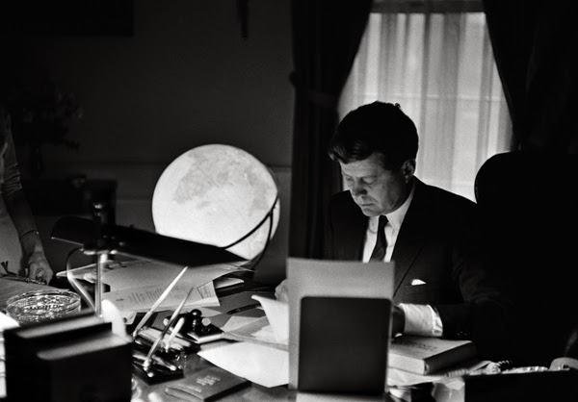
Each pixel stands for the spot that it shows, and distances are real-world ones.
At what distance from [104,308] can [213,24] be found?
269 cm

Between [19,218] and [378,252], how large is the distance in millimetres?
1527

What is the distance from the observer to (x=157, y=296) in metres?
1.97

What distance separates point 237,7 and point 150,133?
2.85 feet

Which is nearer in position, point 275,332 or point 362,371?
point 362,371

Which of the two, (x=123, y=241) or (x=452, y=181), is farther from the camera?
(x=452, y=181)

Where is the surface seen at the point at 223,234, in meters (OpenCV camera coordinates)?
(-0.32, 0.16, 3.37)

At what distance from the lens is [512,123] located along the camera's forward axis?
11.6 ft

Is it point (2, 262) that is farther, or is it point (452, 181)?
point (452, 181)

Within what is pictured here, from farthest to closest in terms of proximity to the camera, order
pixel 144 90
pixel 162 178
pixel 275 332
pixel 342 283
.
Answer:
pixel 144 90
pixel 162 178
pixel 275 332
pixel 342 283

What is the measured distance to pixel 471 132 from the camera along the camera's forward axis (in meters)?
3.66

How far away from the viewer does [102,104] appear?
3.98 meters

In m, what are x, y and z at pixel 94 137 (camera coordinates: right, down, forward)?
(-1.11, -0.37, 4.00)

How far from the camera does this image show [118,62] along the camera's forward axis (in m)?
3.96

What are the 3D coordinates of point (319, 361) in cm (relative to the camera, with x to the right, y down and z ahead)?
(6, 30, 132)

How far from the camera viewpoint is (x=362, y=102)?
3801 millimetres

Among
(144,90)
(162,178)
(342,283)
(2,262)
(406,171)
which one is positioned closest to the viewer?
(342,283)

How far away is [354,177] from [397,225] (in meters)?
0.20

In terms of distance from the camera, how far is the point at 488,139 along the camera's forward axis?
3.66 metres

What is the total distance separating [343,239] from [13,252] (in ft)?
4.78

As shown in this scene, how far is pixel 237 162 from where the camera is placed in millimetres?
3361

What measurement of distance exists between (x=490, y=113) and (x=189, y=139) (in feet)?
5.50

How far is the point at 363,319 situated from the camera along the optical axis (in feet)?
4.25
